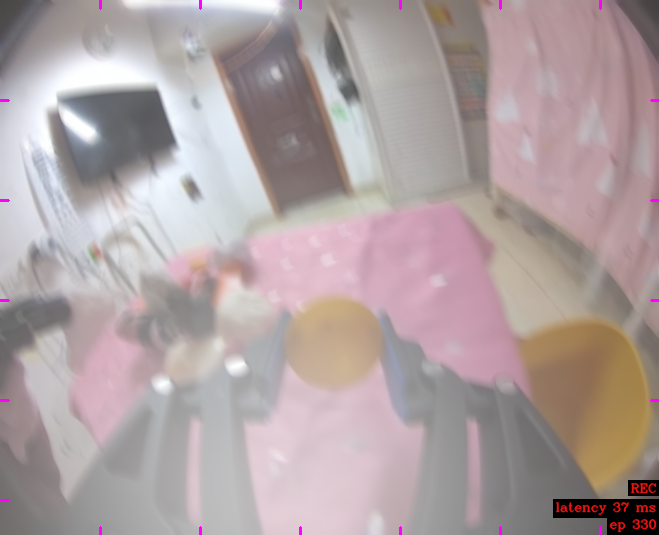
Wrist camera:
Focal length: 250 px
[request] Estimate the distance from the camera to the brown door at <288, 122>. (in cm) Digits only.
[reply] 230.8
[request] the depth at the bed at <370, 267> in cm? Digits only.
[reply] 26.0
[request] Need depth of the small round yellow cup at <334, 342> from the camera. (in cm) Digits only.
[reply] 9.6
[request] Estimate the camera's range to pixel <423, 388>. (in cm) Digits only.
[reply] 7.2
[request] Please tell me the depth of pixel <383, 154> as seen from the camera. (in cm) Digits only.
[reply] 187.6
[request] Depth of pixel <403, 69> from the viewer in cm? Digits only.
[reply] 148.5
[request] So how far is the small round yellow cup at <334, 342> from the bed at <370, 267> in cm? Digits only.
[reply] 17.0
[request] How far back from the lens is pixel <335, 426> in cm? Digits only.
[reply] 13.2
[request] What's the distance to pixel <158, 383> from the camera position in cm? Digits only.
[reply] 6.1
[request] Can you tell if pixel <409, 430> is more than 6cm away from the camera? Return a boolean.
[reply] True
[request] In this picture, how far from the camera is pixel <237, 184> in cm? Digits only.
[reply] 255.8
